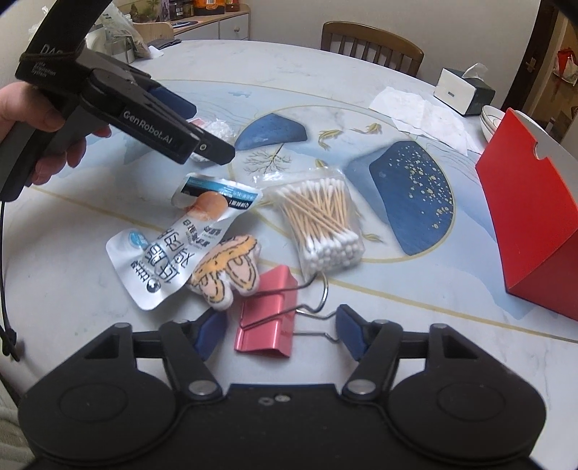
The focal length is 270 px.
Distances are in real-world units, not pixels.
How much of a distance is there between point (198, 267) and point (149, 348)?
2.77 inches

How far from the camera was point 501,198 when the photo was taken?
22.8cm

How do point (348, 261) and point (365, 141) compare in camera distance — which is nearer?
point (348, 261)

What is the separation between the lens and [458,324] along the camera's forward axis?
0.563 feet

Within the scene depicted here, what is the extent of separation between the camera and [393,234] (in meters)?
0.215

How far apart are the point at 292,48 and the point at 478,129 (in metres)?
0.451

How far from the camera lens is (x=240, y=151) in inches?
10.27

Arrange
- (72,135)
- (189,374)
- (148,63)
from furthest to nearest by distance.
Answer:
(148,63) > (72,135) > (189,374)

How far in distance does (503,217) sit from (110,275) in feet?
1.239

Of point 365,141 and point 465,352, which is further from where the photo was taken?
point 365,141

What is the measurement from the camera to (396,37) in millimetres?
790

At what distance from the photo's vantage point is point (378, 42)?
2.791ft

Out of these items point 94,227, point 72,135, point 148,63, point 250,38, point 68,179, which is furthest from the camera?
point 250,38

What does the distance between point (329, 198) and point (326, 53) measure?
52.1 cm

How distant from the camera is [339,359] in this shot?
156mm

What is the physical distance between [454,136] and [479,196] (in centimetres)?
13.8

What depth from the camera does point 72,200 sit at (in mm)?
212

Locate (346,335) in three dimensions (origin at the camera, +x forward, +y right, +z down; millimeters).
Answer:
(126, 31, 44)

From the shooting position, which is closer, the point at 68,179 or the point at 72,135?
the point at 72,135

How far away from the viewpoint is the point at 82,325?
14.8 centimetres

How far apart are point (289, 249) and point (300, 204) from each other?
0.113ft

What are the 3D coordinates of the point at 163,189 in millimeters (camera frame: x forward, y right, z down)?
(224, -108, -52)

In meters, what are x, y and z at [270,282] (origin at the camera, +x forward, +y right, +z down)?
(0.161, -0.008, 0.021)
